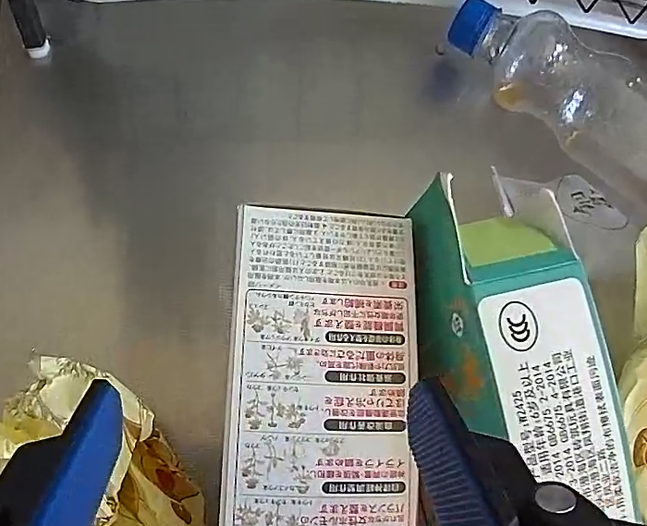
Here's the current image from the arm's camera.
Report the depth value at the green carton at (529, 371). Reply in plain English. Somewhere near 6.0 inches.
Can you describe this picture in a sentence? Two printed cartons, a clear plastic bottle with a blue cap and some crumpled yellow wrapping lie on a grey metal-looking surface, with two blue and black gripper fingers in the foreground.
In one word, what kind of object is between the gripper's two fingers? Box
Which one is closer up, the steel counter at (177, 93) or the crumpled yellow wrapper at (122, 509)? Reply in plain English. The crumpled yellow wrapper, I think.
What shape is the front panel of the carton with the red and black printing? A tall rectangle
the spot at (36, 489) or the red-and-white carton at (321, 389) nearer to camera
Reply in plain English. The spot at (36, 489) is closest.
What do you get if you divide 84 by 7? Dividing 84 by 7 gives 12.
